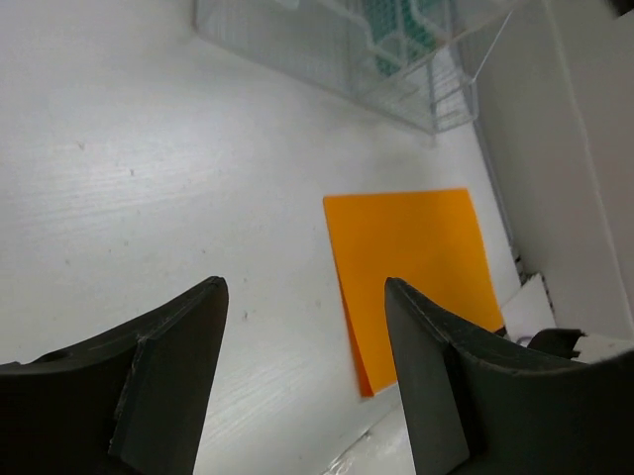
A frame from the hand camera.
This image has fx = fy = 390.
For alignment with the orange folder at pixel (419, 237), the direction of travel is right.
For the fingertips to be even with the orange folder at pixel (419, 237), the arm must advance 278 mm.
